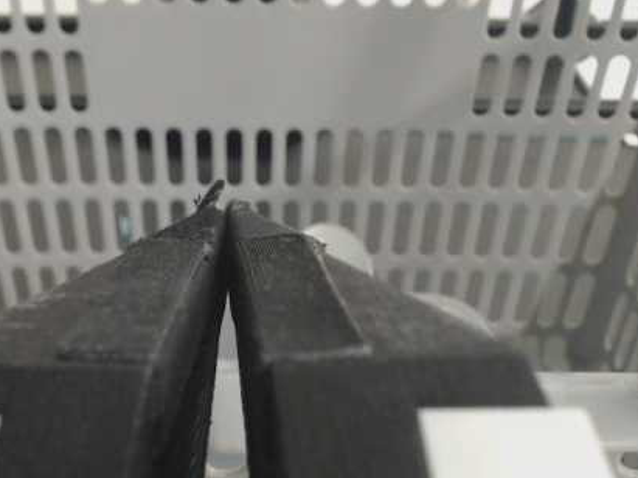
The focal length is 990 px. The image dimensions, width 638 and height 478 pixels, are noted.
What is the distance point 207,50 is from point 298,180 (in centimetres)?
9.4

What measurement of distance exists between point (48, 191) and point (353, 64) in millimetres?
184

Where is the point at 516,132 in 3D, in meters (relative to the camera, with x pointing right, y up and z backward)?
(0.108, 0.058, -0.548)

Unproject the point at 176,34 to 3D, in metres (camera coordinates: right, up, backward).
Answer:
(-0.074, 0.106, -0.506)

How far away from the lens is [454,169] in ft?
1.83

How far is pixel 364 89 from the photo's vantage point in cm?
53.0

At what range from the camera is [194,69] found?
0.52 metres

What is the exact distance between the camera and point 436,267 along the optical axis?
0.58 metres

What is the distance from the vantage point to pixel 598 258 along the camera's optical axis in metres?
0.58

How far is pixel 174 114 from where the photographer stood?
0.53 m

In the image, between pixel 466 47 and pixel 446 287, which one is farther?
pixel 446 287

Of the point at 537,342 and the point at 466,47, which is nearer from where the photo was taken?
the point at 466,47

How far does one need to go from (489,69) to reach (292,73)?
11.4 centimetres

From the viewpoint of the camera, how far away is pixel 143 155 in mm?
570

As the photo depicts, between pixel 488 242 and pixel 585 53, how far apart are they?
0.12 metres

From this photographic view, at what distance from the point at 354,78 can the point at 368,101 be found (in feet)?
0.05

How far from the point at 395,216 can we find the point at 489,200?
5.4 cm

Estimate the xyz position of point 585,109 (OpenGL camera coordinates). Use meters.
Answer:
(0.143, 0.070, -0.540)

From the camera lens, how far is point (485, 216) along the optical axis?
1.911 feet

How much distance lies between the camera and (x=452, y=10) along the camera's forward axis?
0.51 m
